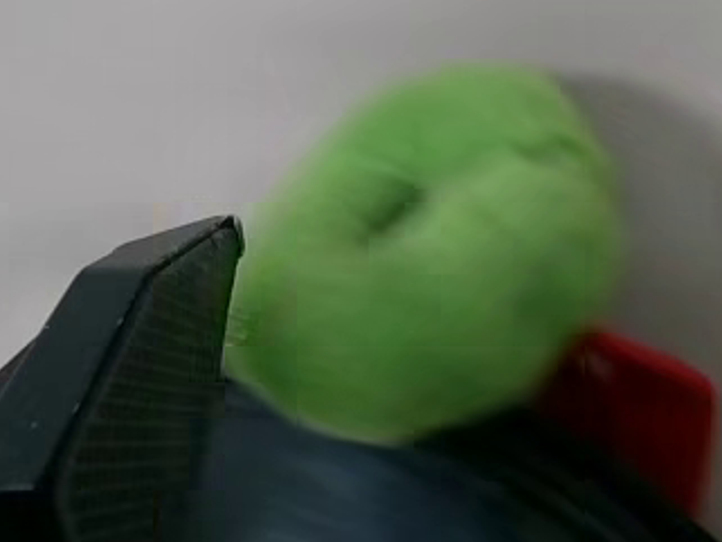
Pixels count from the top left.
**Question:** I need the width of the fuzzy green ball at x=430, y=246.
**Answer:** about 5.6 centimeters

